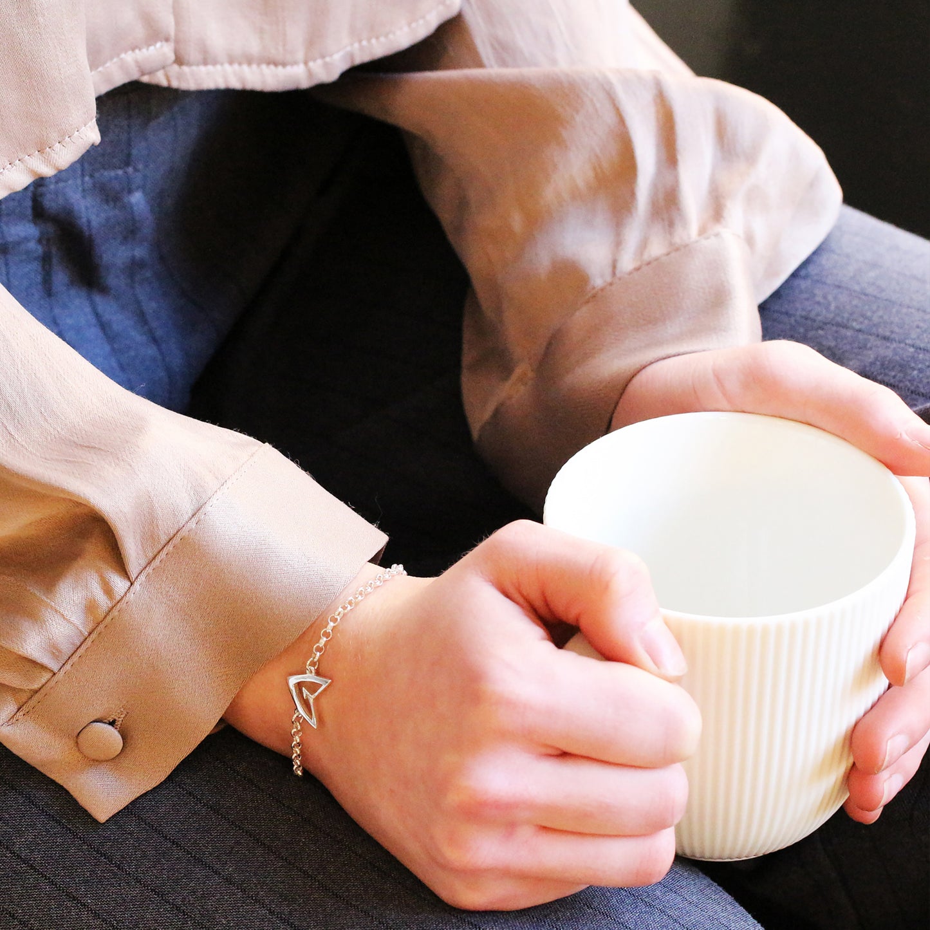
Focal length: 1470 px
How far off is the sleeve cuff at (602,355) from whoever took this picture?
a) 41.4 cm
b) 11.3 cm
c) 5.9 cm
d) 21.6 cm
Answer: a
